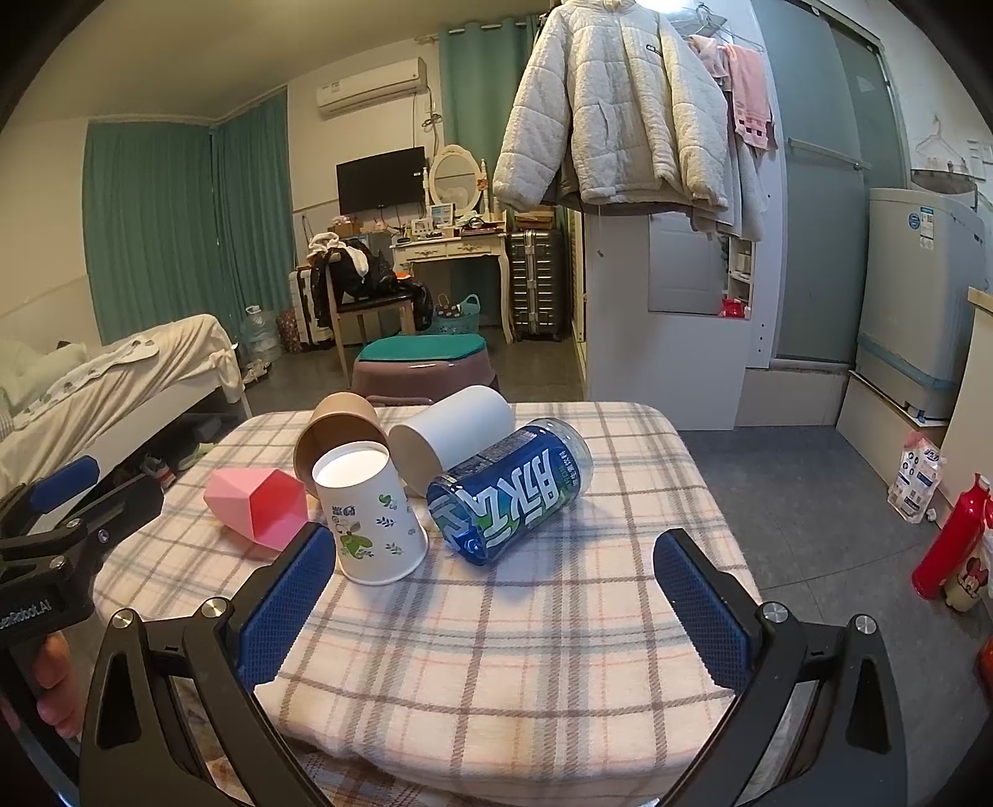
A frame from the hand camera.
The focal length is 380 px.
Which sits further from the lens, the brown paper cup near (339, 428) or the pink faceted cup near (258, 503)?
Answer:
The more distant is the brown paper cup.
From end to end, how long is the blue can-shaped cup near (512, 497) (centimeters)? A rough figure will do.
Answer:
I make the blue can-shaped cup near (512, 497) about 12 centimeters.
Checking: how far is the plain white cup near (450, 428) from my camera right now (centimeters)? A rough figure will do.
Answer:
Its depth is about 30 centimeters.
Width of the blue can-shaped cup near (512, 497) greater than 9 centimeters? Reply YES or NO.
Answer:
NO
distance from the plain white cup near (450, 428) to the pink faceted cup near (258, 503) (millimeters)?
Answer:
It's about 165 millimeters.
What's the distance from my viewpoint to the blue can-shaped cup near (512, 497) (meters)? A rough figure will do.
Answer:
Approximately 0.23 meters.
